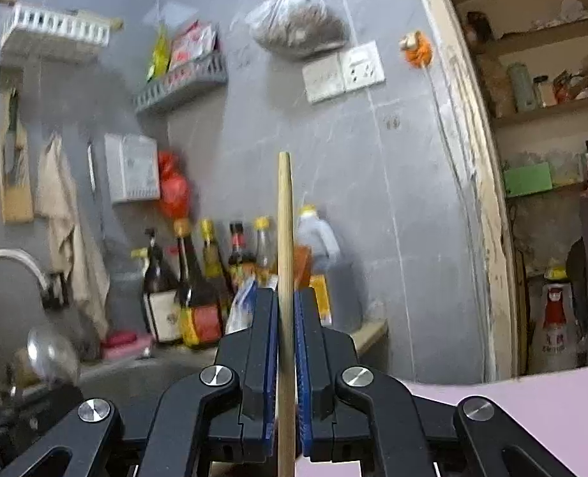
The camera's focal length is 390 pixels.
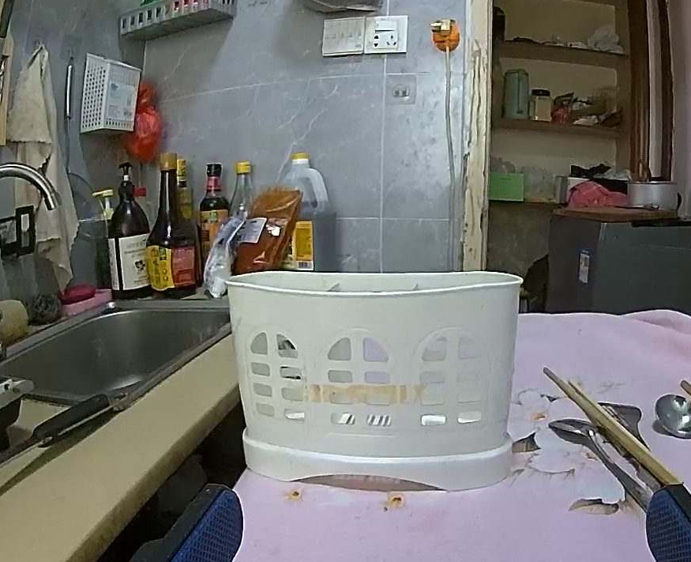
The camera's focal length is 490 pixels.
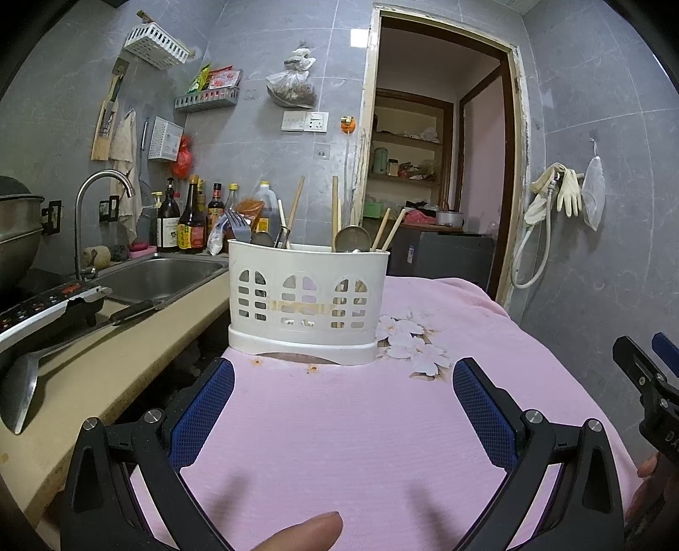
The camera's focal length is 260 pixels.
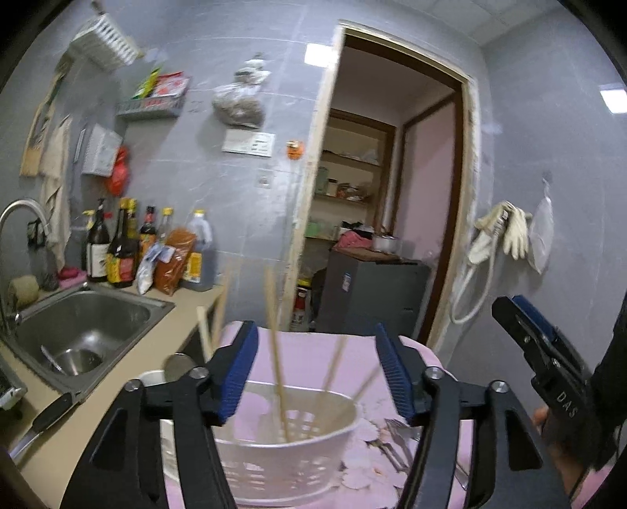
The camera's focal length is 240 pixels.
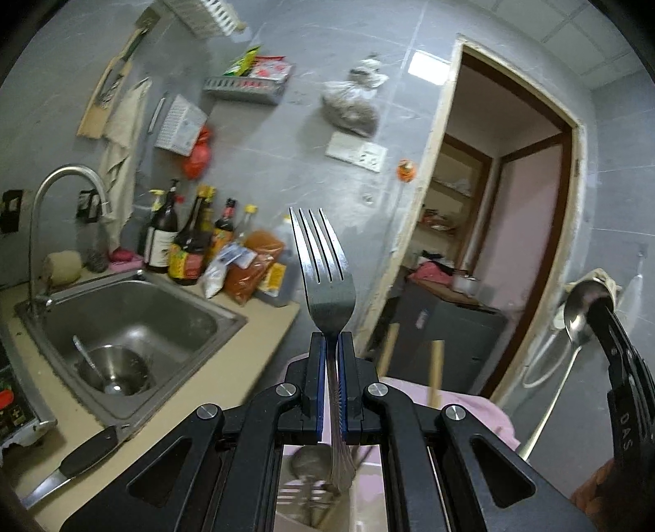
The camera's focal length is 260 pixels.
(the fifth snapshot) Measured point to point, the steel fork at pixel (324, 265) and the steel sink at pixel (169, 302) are 56.5 cm apart.
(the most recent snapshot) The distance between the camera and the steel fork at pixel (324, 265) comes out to 13.0 cm.
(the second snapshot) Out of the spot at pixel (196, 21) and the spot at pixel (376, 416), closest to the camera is the spot at pixel (376, 416).
